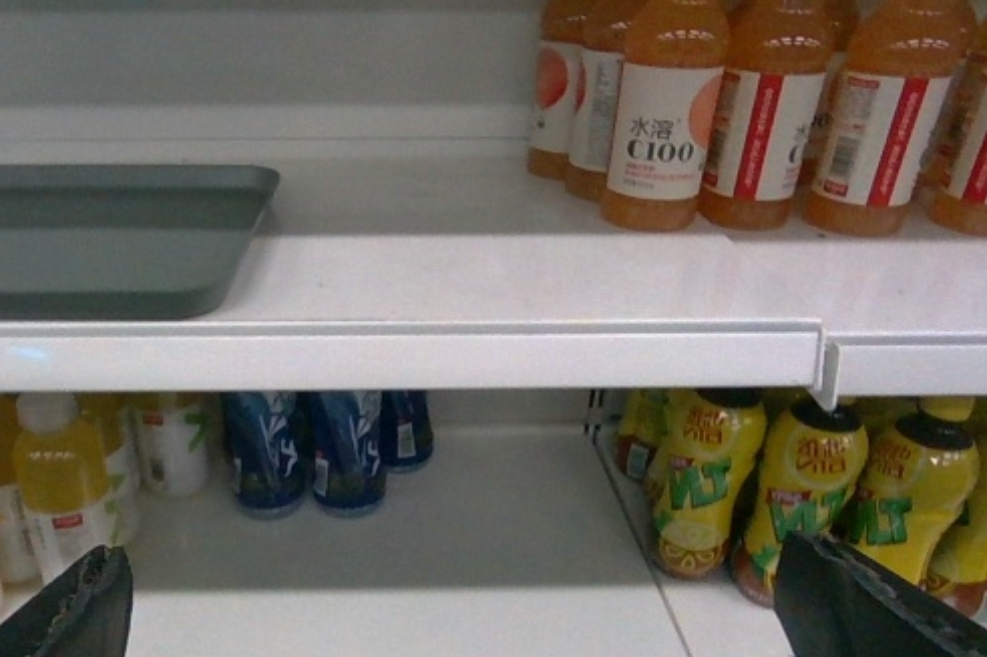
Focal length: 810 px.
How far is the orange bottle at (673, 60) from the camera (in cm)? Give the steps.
Real size ≈ 5.9 cm
Edges: (625, 53), (720, 68)
Size in pixels = √((720 − 625)² + (68 − 53)²) = 96 px
Depth = focal length × real size / size in pixels = 810 × 5.9 / 96 = 49.8 cm
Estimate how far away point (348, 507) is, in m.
0.73
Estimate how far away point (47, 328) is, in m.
0.41
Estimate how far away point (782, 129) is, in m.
0.52
